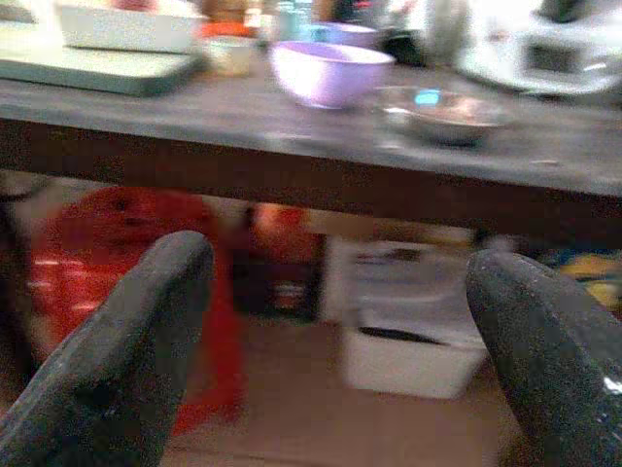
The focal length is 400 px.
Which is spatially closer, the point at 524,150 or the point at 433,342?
the point at 524,150

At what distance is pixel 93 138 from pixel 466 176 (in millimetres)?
391

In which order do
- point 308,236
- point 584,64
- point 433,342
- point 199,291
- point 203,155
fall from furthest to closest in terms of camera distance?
point 308,236, point 433,342, point 584,64, point 203,155, point 199,291

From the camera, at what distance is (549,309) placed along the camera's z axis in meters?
0.073

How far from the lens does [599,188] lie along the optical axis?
1.378ft

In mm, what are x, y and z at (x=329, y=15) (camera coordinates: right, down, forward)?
(35, -501, 899)

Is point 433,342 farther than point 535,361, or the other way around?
point 433,342

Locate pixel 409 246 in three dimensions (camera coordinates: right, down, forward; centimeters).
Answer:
(23.2, 3.0, 96.8)

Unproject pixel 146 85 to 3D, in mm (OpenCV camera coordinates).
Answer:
(-192, -170, 448)

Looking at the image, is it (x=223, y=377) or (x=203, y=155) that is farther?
(x=223, y=377)

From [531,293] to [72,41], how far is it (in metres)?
0.636

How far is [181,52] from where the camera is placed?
0.592 meters

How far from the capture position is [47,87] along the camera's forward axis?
0.451 metres

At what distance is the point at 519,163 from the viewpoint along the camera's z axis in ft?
1.403

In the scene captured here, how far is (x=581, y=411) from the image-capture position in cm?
6.3

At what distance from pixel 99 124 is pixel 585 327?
1.460ft

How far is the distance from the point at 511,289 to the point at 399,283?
0.877 metres

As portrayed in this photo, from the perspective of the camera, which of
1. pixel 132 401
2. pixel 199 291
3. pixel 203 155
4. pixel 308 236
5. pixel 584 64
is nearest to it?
pixel 132 401

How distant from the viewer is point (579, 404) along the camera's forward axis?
63 mm

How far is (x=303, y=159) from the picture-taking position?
0.415 meters

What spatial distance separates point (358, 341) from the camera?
91.1 cm

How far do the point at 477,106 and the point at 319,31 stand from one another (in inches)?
17.01

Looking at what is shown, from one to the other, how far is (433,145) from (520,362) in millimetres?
391
